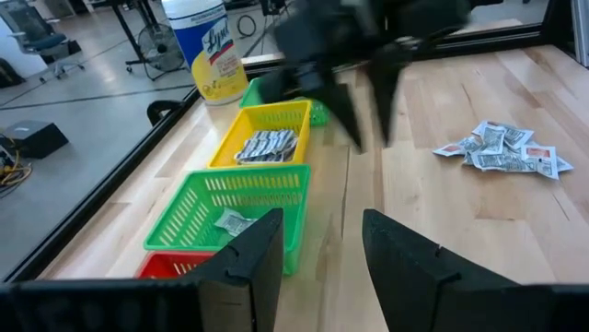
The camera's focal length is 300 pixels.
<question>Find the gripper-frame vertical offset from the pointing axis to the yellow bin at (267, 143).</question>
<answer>down: 2.2 in</answer>
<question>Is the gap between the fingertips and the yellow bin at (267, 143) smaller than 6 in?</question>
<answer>no</answer>
